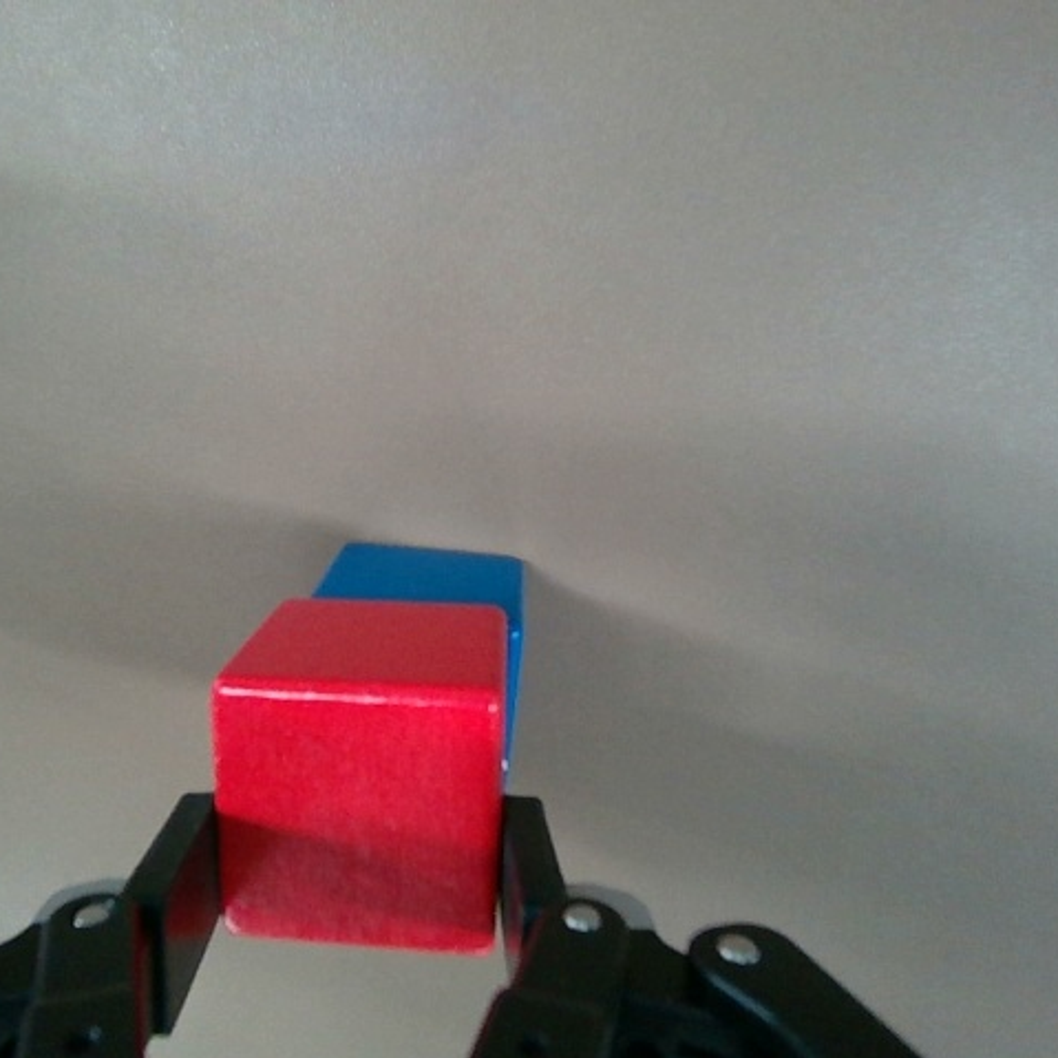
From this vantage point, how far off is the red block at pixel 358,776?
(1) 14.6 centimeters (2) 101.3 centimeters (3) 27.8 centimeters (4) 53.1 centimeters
(1)
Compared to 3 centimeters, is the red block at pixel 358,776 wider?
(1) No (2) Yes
(2)
